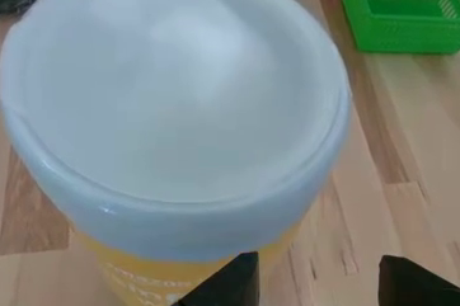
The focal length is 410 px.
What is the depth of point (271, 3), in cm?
14.7
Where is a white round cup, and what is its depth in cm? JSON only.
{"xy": [174, 118], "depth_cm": 11.8}
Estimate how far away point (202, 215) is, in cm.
10.8
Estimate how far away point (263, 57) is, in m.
0.135
